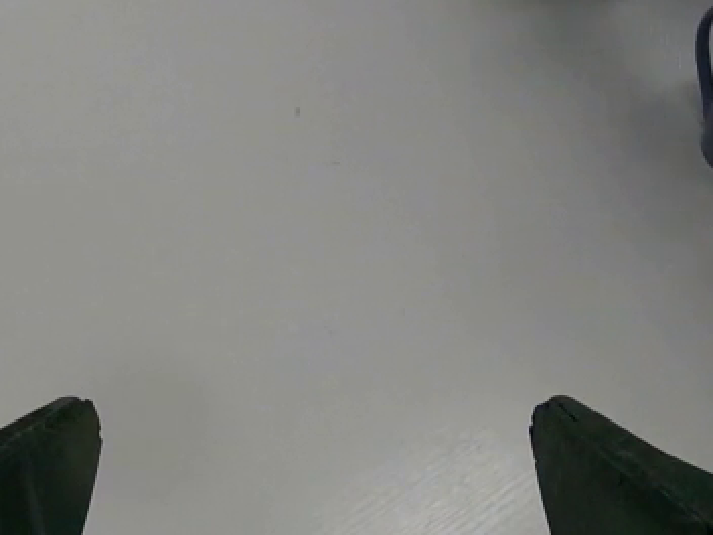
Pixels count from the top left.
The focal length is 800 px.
Find the distance between pixel x=703, y=434 and the camera. Approximately 44.3 cm.
I'm trying to figure out if pixel x=683, y=452 or pixel x=306, y=106 is closer to the camera. Which? Pixel x=683, y=452, by the look of it.
What's the camera depth reading for pixel x=142, y=201? 48.2 cm.
how far away is pixel x=673, y=187 from the camera in this shot I'd estimate 55.6 cm.
